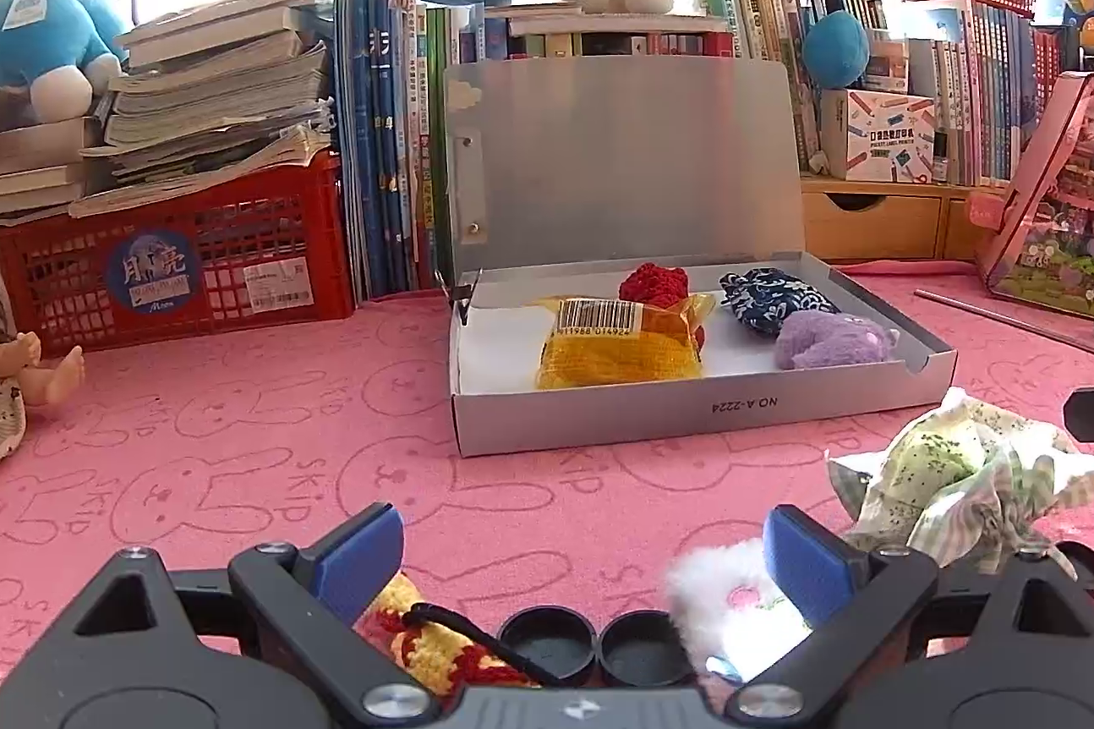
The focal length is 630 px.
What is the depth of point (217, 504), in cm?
27.5
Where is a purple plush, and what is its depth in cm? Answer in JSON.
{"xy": [813, 340], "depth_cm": 37.6}
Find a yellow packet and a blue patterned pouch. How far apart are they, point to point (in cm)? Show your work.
Yellow packet: pixel (597, 340), depth ~ 33.8 cm
Blue patterned pouch: pixel (762, 298), depth ~ 44.1 cm
Difference in the image plane ~ 12.6 cm
Depth difference = 44.1 - 33.8 = 10.3 cm
Straight-line distance = sqrt(difference in the image plane**2 + depth difference**2) = sqrt(12.6**2 + 10.3**2) = 16.3 cm
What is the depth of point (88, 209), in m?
0.361
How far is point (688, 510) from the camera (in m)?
0.275
